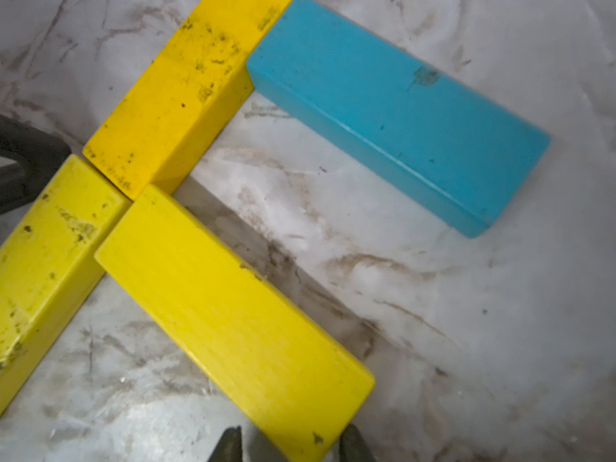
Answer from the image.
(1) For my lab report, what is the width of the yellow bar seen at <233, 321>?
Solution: 3.0cm
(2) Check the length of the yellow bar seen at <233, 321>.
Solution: 8.8cm
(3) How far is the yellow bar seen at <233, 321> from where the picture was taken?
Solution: 9.5cm
